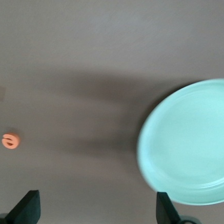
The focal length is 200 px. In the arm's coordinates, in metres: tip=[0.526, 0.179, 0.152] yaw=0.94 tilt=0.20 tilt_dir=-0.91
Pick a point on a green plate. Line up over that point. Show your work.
Green plate: pixel (209, 141)
Going straight down, the gripper lands at: (110, 132)
Gap right in the image ≈ 0.150 m
Gap up in the image ≈ -0.011 m
Image right, in the arm's axes = (cos(yaw), sin(yaw)) = (cos(0.94), sin(0.94)) = (0.590, 0.808)
Image up, in the arm's axes = (-sin(yaw), cos(yaw)) = (-0.808, 0.590)
Move = gap right · image right + gap up · image up = 0.150 · (0.590, 0.808) + (-0.011) · (-0.808, 0.590) = (0.097, 0.115) m
Goal = tip + move = (0.526, 0.179) + (0.097, 0.115) = (0.623, 0.294) m
Length of the move = √(0.097² + 0.115²) = 0.150 m
Already lined up (within 0.02 m)? 0.150 ≥ 0.02, so no
